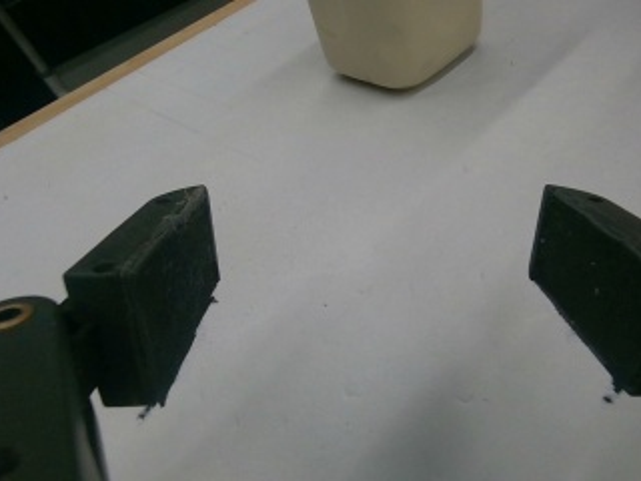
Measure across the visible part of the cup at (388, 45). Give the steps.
Actual size ≈ 9.4 cm
Endpoints: (321, 45), (475, 45)
Size in pixels = 475 - 321 = 154 px
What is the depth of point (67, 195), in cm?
26.0
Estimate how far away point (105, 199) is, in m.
0.248
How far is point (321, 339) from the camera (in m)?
0.155
